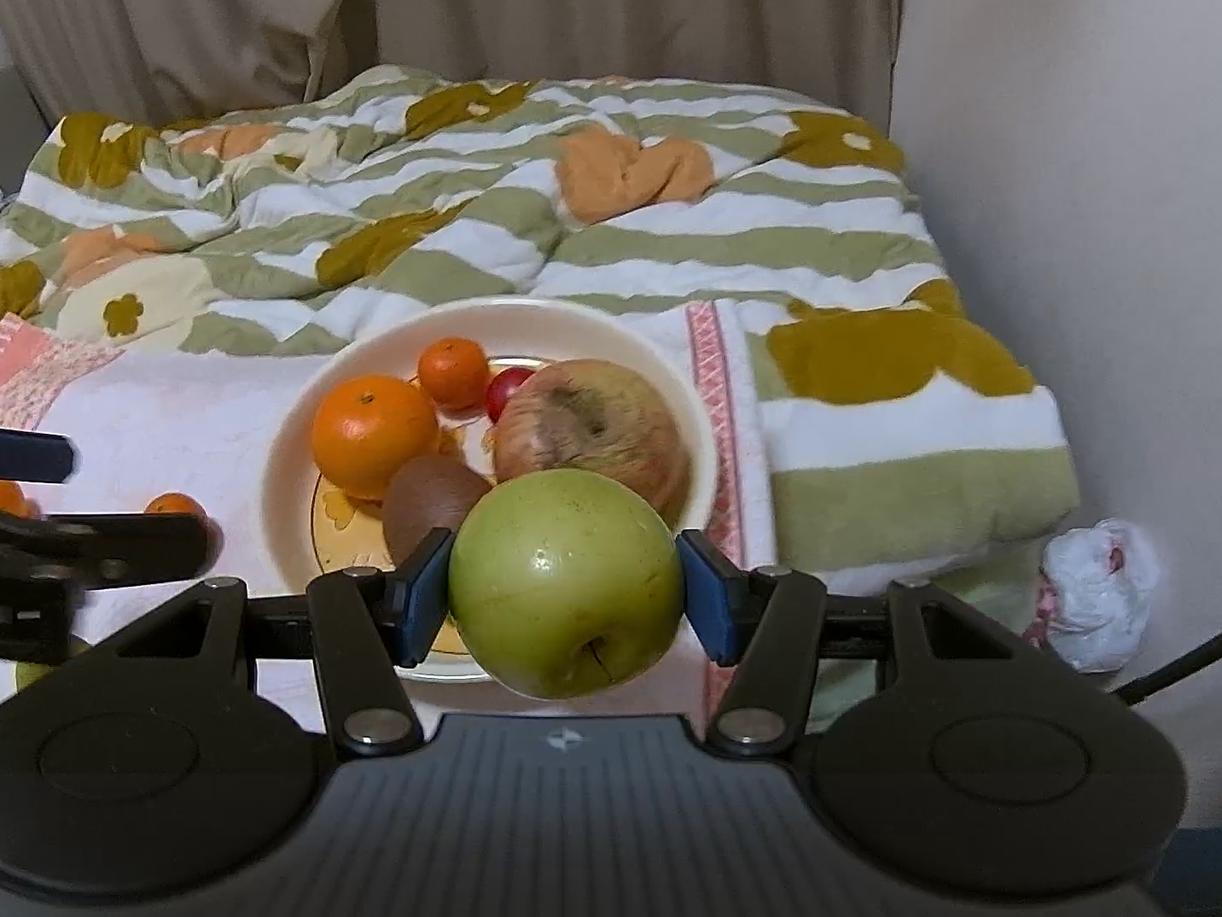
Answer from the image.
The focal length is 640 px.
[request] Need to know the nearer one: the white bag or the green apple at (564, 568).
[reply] Pretty sure it's the green apple.
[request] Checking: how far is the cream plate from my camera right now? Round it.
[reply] About 11 in.
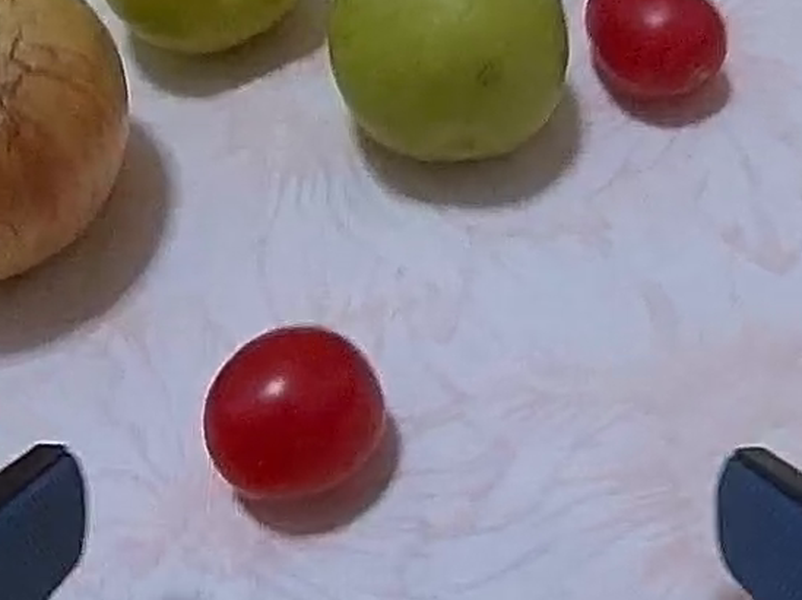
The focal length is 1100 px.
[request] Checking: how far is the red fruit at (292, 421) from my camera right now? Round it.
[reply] About 7 in.
